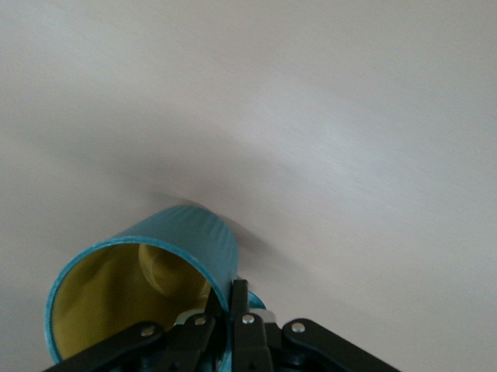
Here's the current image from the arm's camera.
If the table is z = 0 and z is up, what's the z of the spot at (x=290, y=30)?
0.0 inches
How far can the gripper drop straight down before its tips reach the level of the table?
2.8 inches
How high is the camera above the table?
9.0 inches
